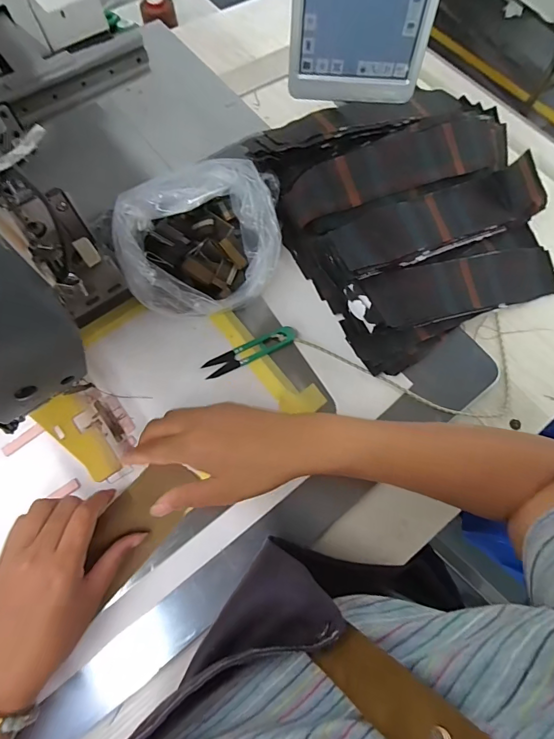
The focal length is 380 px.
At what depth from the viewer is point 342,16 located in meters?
0.404

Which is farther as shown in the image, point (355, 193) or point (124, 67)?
point (124, 67)

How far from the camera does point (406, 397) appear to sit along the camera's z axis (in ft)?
1.324

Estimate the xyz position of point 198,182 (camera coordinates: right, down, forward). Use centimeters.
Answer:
(-8.1, -19.1, 39.2)

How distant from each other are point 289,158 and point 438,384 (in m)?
0.311

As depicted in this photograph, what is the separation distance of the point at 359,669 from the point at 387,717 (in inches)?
1.03

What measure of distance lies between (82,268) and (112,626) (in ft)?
1.079

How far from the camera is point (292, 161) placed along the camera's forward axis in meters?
0.454

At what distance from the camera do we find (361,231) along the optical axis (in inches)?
15.92

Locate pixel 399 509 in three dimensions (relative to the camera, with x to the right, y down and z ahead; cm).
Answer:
(12.0, 13.7, 37.4)

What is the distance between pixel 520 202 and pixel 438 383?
0.795 ft

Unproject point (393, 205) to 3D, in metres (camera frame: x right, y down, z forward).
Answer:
(0.129, -0.181, 0.422)

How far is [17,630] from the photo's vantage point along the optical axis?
10.70 inches

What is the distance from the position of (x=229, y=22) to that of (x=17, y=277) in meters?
0.753

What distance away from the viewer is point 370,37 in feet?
1.370

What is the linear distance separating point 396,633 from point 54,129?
683 millimetres

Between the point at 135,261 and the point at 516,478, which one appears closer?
the point at 516,478

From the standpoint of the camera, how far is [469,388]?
0.412m

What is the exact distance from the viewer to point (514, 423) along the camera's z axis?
0.409m

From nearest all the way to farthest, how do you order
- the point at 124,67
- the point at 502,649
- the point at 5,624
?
the point at 502,649 → the point at 5,624 → the point at 124,67

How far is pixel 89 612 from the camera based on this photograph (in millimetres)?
309

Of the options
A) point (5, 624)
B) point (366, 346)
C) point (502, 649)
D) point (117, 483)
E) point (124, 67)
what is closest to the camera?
point (502, 649)

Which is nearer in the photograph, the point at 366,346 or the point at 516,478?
the point at 516,478
